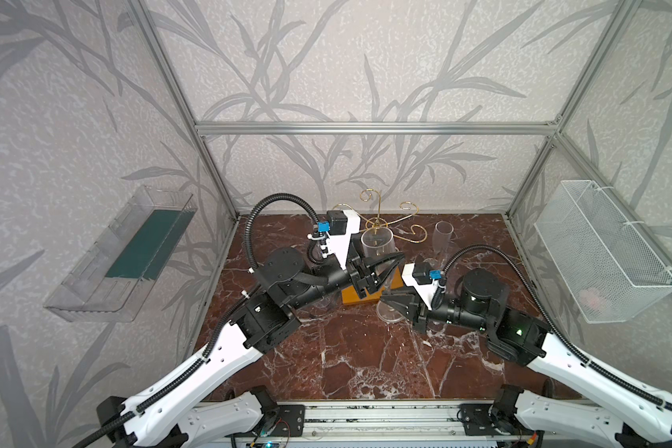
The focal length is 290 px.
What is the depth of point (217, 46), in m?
0.801
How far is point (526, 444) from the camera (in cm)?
71.5
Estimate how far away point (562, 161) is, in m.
0.981
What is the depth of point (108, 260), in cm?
65.7
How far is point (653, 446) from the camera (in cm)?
41.6
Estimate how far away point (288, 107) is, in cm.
93.1
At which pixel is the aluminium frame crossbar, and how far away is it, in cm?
(519, 127), 95.5 cm
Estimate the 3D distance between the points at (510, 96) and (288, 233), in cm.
91.1
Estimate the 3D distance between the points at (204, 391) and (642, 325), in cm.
95.1
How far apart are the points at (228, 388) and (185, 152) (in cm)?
74.2
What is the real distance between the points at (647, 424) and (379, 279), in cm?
42.5
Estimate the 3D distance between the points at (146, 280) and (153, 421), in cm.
33.3
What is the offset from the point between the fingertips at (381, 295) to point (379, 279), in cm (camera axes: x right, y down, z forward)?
-1.1, -4.9, -11.2
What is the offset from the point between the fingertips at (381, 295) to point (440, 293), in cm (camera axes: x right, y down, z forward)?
9.7, -2.2, -9.3
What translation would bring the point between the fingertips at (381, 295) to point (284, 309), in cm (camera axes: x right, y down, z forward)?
-16.2, -0.8, -15.4
